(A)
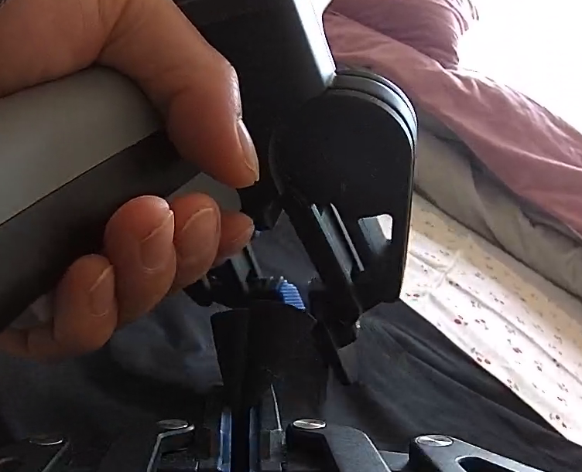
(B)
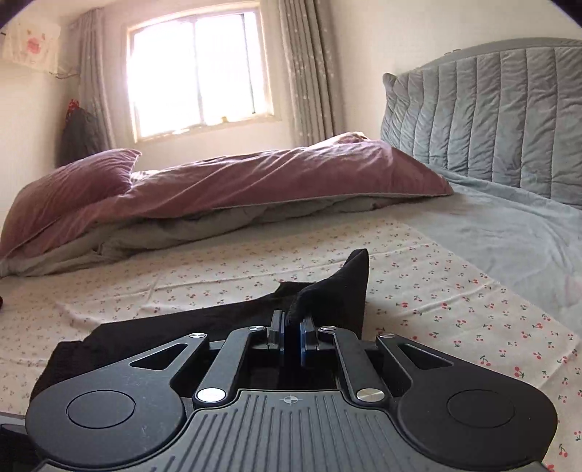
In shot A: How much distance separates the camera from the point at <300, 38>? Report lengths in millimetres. 141 millimeters
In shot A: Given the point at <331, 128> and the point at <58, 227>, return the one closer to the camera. The point at <58, 227>
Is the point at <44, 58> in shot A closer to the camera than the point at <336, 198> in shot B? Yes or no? Yes
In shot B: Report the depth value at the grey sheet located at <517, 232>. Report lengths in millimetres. 504 millimeters
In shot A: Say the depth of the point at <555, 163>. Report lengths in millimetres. 686 millimeters
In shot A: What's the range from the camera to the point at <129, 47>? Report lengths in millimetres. 129 millimeters
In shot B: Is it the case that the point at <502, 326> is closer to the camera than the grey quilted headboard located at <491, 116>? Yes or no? Yes
